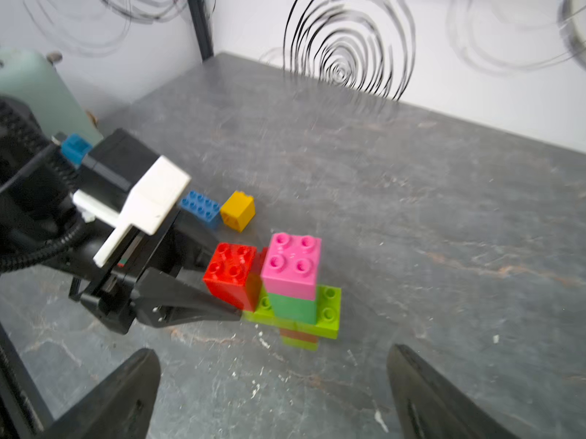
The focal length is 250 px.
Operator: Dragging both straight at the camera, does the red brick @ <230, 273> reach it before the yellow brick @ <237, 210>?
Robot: Yes
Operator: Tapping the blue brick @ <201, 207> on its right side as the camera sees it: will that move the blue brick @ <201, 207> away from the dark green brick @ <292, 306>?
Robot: Yes
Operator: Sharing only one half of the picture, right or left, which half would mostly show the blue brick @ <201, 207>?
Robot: Left
